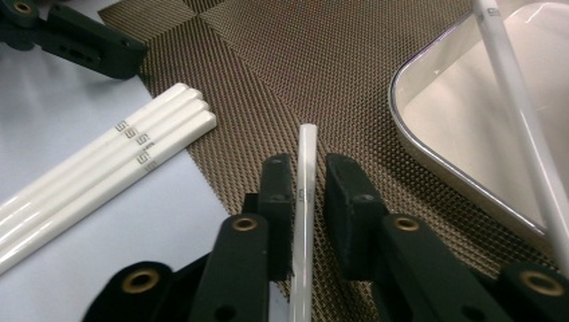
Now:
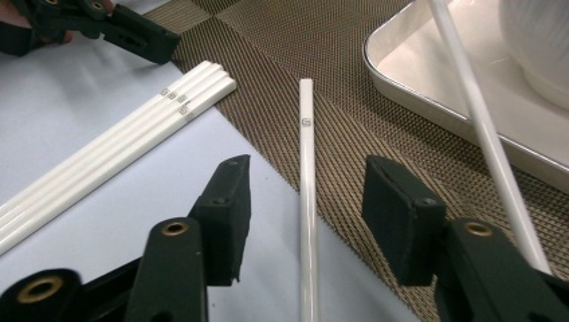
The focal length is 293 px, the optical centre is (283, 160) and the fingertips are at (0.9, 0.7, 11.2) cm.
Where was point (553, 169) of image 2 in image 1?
out of view
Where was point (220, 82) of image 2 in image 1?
[195, 118]
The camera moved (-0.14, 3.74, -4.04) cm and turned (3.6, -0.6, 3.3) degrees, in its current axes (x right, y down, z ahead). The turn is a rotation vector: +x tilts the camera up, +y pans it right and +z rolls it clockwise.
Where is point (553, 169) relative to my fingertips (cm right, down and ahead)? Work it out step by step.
In image 1: out of view, so can't triangulate
Depth by eye ≈ 10.8 cm
Right of the camera ≈ 10.1 cm
Down from the camera ≈ 0.3 cm
From the fingertips = (right, down, depth) − fingertips = (10.1, 0.3, 10.8) − (0.9, 0.7, 11.2) = (9.2, -0.4, -0.4) cm
Would the fingertips close on that exact spot? no
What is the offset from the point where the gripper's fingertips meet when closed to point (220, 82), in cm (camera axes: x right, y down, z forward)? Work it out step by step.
In image 1: (195, 118)
Lens distortion: small
With the camera's turn undone = (195, 118) rotated by (-3.6, 0.6, -3.3) degrees = (197, 142)
Parallax in y = 142 − 82 = 60 px
Pixels from centre = 142 − 160 = -18 px
Depth = (focal length × move down − pixels from centre × move ahead) / parallax = (293 × 3.74 − (-18) × (-4.04)) / 60 = (1095.82 − 72.72) / 60 = 1023.1 / 60 = 17.1 cm
Right of the camera = (x − centre x) × depth / focal length = (220 − 283) × 17.1 / 293 = -3.7 cm
Down from the camera = (y − centre y) × depth / focal length = (82 − 160) × 17.1 / 293 = -4.6 cm
From the fingertips = (right, down, depth) − fingertips = (-3.7, -4.6, 17.1) − (0.9, 0.7, 11.2) = (-4.6, -5.3, 5.9) cm
Would the fingertips close on that exact spot? no
